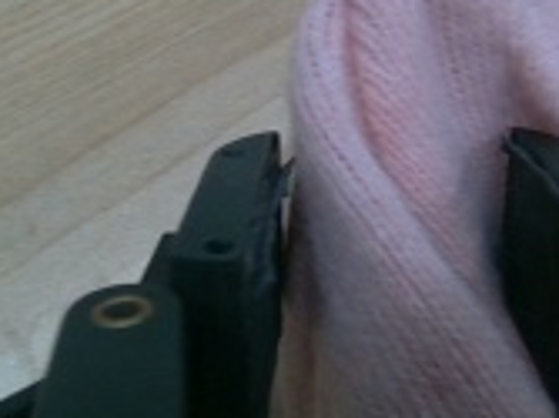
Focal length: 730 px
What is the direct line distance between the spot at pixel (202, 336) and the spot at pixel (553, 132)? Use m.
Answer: roughly 0.062 meters
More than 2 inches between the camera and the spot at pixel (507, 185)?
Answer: yep
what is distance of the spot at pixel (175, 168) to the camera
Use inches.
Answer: The spot at pixel (175, 168) sits about 5.4 inches away.
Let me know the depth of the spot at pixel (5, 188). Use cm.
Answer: 13.4 centimeters.
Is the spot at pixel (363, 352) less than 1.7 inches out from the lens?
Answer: nope
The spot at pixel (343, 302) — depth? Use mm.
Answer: Somewhere near 89 millimeters.
